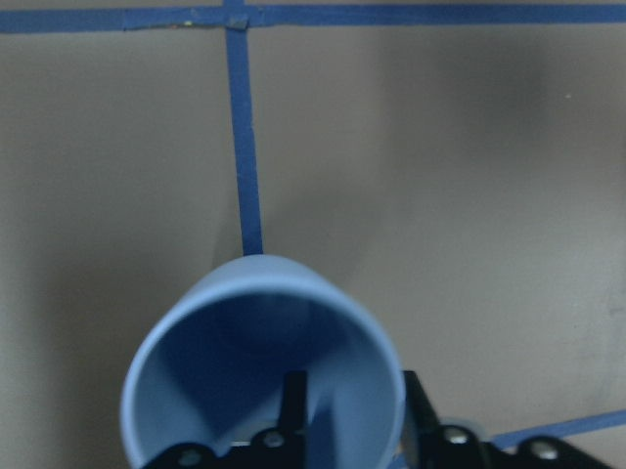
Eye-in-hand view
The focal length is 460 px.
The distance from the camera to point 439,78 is 23.8 centimetres.
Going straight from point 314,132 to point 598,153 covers 16.6 centimetres.
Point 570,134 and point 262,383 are 21.5 centimetres apart.
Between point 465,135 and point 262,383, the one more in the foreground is point 262,383.
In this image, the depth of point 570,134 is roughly 25.7 centimetres.
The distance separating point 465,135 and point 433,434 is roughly 17.1 centimetres.
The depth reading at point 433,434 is 11.9 centimetres.
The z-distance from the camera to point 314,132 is 23.1 centimetres.
